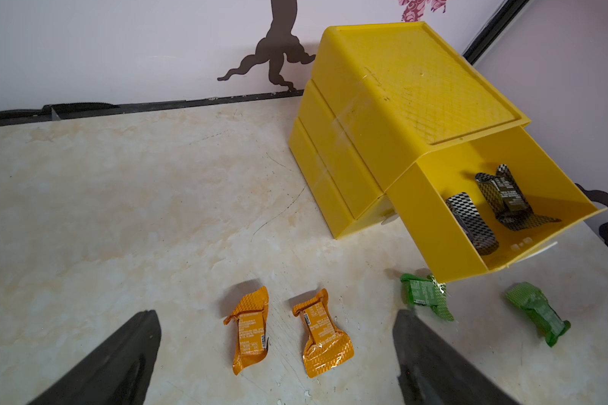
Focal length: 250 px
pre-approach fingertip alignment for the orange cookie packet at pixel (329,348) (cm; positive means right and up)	7.9, -24.9
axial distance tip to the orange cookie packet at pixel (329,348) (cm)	14.5
